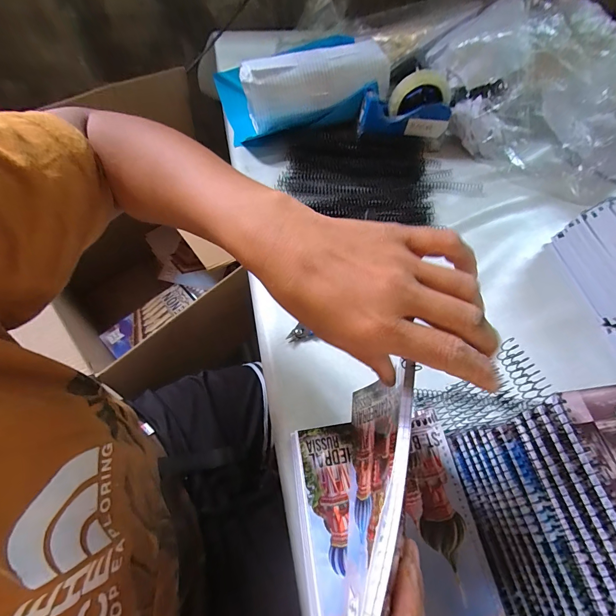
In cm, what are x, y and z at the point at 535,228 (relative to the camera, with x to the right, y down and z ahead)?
(38.3, -13.4, 55.6)

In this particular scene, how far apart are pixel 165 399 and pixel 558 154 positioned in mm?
806

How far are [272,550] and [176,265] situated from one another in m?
0.631

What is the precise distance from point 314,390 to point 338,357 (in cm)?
5.1

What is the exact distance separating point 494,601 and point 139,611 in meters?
0.277

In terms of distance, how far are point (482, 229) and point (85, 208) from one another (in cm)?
52.8

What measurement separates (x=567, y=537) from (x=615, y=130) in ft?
2.167

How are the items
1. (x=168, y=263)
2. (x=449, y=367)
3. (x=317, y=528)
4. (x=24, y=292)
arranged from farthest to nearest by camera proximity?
(x=168, y=263) → (x=317, y=528) → (x=24, y=292) → (x=449, y=367)

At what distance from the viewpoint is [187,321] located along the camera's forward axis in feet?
1.915

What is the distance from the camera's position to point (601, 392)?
0.239 metres

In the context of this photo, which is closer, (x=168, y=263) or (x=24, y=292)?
(x=24, y=292)

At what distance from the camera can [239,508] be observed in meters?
0.438

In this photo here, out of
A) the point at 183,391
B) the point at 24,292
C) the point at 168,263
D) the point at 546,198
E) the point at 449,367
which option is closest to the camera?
the point at 449,367

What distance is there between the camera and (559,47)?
20.15 inches

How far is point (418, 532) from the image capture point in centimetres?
29.1

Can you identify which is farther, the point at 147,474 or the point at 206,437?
the point at 206,437

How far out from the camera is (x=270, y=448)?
52.8 centimetres

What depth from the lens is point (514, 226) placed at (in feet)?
1.797

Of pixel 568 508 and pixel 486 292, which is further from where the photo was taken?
pixel 486 292

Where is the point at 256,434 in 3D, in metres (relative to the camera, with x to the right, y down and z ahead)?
(-0.081, 0.198, 0.518)

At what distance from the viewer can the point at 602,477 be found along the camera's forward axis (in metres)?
0.212

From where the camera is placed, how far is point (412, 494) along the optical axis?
1.000 ft

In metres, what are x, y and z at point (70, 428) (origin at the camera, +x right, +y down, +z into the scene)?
(-0.159, 0.081, 0.221)
